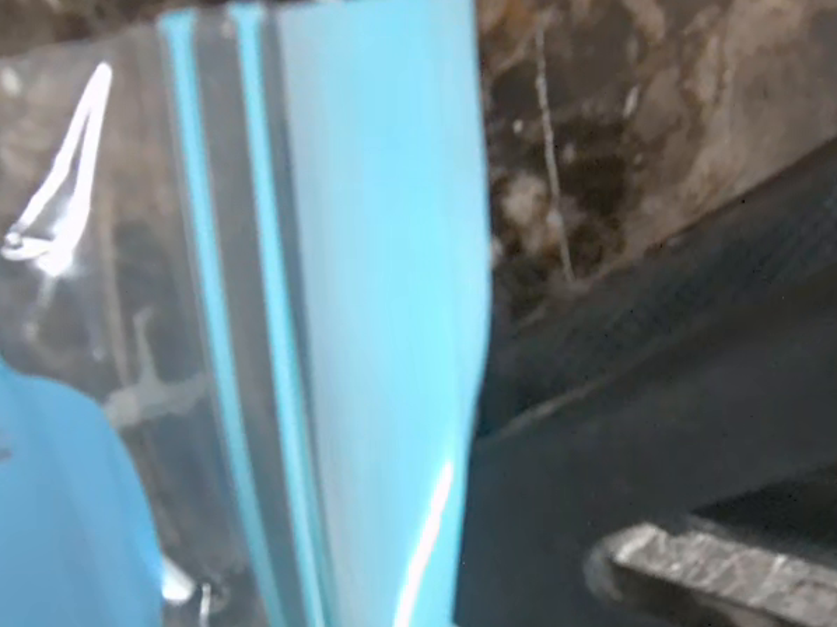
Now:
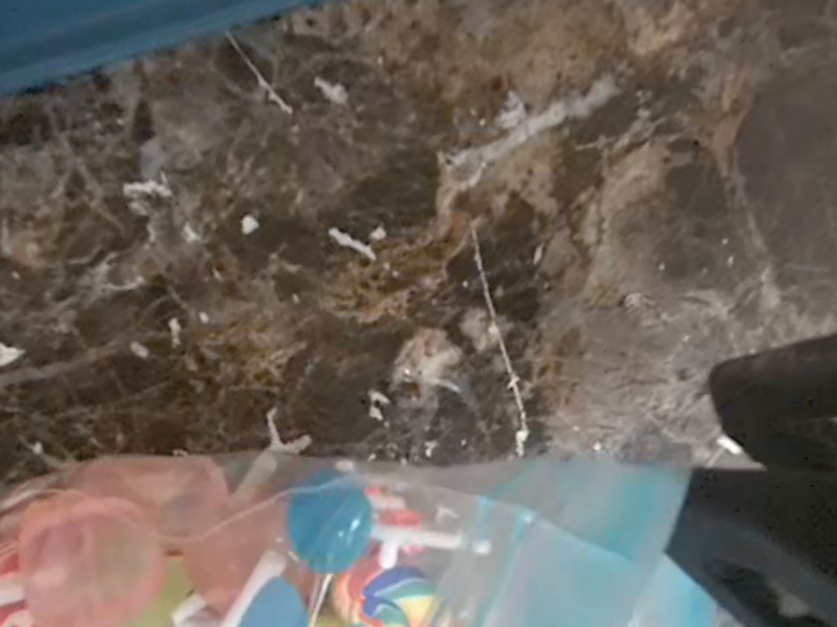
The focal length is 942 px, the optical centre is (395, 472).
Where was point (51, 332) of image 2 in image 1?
out of view
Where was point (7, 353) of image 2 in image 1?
out of view
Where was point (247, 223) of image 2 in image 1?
out of view
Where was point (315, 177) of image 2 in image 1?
out of view
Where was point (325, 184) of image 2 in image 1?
out of view
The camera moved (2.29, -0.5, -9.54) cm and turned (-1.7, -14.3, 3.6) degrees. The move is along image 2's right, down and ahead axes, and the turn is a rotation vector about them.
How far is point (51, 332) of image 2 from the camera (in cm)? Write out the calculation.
In image 1: out of view, so can't triangulate
Estimated depth ≈ 17.7 cm
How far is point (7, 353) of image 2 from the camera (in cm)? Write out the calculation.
In image 1: out of view, so can't triangulate
Estimated depth ≈ 17.5 cm
